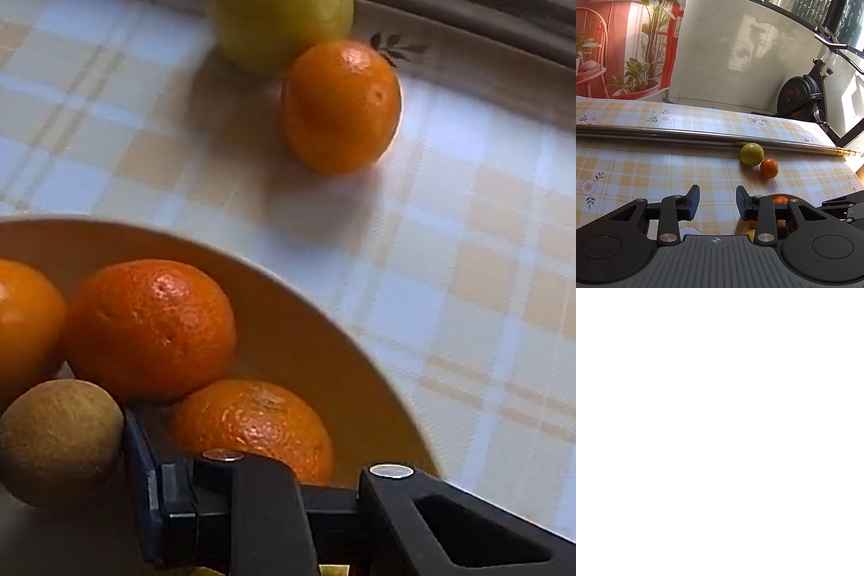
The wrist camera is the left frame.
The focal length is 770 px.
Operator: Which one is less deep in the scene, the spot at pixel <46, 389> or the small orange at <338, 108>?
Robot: spot at pixel <46, 389>
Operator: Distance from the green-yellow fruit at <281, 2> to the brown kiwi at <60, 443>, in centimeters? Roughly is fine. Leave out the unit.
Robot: 15
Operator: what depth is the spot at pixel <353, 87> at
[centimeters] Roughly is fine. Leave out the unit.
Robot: 21
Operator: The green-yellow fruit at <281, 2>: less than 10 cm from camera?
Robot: No.
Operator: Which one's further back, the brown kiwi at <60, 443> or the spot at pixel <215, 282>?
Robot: spot at pixel <215, 282>
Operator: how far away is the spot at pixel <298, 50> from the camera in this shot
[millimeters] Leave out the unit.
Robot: 225
